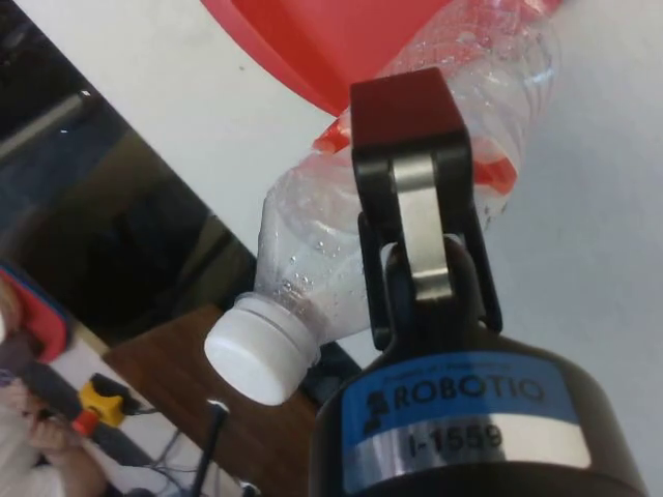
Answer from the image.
camera distance: the spot at pixel (98, 18) less than the spot at pixel (61, 441)? Reply YES or NO. -> YES
Estimate how far the spot at pixel (98, 18) lies from the spot at pixel (314, 129) in the physical scene. Say it as you would aloud. -> twenty-one centimetres
Depth reading at the spot at pixel (47, 163)? Say it as you would aloud. -> one hundred seventy-five centimetres
At what distance from the camera does the spot at pixel (220, 216) appear? Say it as you would aloud. -> sixty-five centimetres
